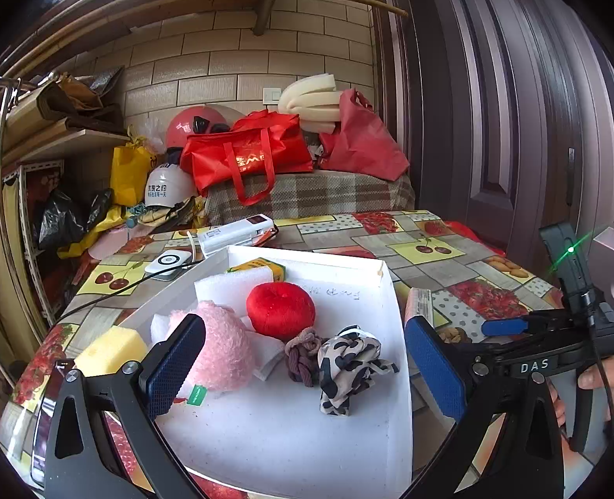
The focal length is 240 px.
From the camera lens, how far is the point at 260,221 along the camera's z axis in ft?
1.53

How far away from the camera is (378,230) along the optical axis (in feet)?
1.89

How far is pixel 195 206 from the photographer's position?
0.76m

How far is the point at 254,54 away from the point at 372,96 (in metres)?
0.62

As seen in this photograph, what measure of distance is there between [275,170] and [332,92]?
36.1cm

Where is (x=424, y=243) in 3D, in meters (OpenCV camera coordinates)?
(0.272, -0.016, 0.512)

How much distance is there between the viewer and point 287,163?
731 mm

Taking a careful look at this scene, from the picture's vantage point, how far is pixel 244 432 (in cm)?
13.3

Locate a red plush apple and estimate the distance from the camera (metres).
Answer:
(281, 309), 0.214 metres

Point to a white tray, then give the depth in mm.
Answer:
(292,438), 132 mm

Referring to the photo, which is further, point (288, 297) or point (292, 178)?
point (292, 178)

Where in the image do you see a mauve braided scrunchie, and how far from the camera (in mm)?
[302,354], 179 mm

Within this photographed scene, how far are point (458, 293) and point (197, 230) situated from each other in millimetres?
581

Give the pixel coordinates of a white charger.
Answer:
[168,262]

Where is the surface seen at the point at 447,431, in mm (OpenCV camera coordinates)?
(111, 141, 123)

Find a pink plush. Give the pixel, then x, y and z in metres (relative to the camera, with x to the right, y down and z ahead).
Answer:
(226, 348), at (-0.053, 0.065, 0.142)

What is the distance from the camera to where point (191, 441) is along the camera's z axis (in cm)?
11.7

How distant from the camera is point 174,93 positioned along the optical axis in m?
0.79

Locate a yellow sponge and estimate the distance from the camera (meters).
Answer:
(111, 348), 0.124 meters

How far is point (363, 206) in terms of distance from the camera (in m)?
0.80

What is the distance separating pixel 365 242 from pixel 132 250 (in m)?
0.53

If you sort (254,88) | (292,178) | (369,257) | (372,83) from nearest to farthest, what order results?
(369,257) < (292,178) < (254,88) < (372,83)

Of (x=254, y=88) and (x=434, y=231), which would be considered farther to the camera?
(x=254, y=88)
